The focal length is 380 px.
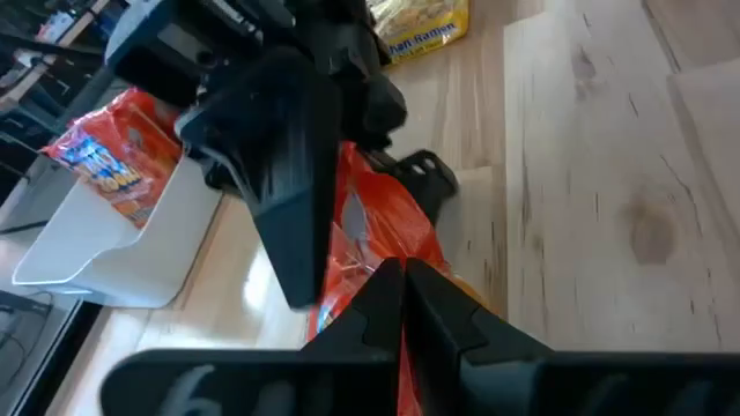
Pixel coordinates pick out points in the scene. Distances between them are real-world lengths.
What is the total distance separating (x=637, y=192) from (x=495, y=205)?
0.233 feet

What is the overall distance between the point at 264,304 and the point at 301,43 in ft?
0.657

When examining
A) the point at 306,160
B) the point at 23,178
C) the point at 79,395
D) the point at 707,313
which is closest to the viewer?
the point at 306,160

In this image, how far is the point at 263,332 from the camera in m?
0.261

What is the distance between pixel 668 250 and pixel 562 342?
64mm

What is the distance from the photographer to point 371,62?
6.91 inches

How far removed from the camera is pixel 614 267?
17.5 cm

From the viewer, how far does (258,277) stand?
294 mm

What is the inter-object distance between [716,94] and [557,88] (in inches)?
3.17

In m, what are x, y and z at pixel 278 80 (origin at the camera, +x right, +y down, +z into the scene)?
(-0.030, -0.042, 0.120)

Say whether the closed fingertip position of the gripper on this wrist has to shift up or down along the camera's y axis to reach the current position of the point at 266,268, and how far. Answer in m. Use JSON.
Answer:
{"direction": "down", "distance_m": 0.026}

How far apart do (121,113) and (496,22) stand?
1.066 feet

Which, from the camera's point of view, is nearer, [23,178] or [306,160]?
[306,160]

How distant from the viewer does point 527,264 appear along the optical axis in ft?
0.643

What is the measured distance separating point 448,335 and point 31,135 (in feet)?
14.236

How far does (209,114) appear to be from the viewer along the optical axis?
0.129 meters

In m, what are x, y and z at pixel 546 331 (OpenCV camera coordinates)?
(0.082, 0.056, 0.175)

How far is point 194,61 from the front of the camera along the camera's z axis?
0.415ft

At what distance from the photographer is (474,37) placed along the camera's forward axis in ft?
1.051

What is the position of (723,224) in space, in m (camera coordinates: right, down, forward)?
(0.154, 0.006, 0.163)

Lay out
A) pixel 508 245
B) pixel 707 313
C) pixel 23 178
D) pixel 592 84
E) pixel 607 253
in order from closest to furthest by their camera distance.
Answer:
pixel 707 313, pixel 607 253, pixel 508 245, pixel 592 84, pixel 23 178

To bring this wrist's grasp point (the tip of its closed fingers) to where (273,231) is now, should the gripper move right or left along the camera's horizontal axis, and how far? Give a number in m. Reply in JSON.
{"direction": "left", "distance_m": 0.043}

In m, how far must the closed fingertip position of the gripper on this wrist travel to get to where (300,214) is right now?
0.038

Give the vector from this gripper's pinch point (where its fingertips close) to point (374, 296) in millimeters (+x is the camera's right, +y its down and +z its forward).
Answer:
(-10, -1, -31)

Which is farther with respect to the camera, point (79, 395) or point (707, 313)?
point (79, 395)

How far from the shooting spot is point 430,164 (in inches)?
8.37

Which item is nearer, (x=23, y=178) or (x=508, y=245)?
(x=508, y=245)
